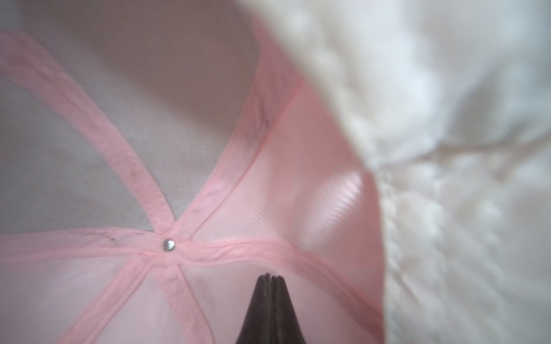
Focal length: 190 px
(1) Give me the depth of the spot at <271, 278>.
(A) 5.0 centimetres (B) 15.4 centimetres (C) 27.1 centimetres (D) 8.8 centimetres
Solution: (D) 8.8 centimetres
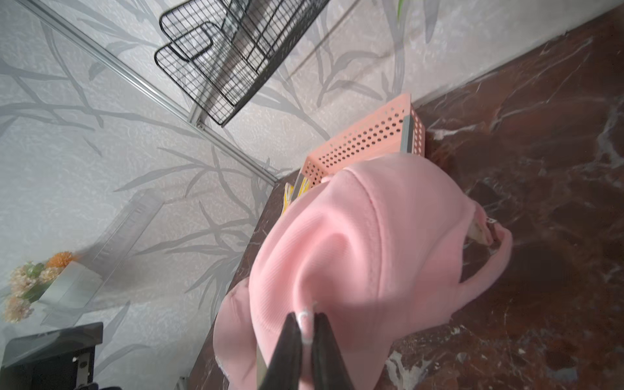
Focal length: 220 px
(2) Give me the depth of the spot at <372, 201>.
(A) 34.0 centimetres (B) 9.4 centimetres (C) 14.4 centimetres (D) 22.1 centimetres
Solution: (B) 9.4 centimetres
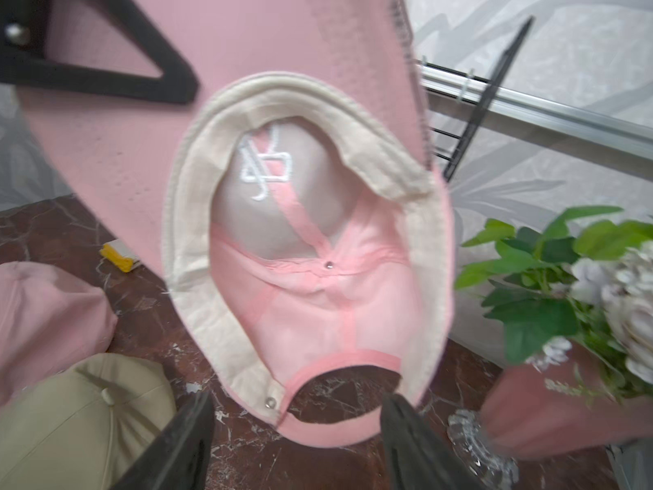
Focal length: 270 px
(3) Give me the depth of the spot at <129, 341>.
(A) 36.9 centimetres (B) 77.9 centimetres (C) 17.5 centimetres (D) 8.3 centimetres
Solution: (A) 36.9 centimetres
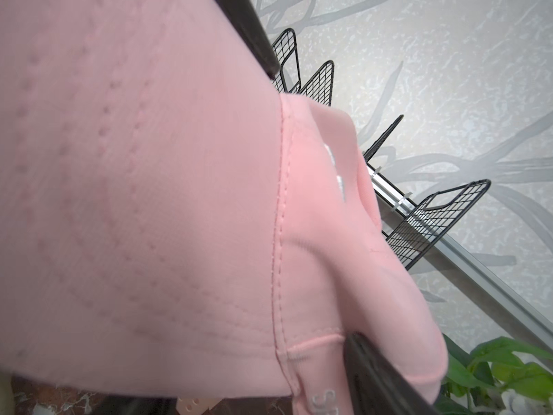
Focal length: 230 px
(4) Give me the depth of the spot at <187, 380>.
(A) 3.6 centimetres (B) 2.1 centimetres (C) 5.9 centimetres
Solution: (C) 5.9 centimetres
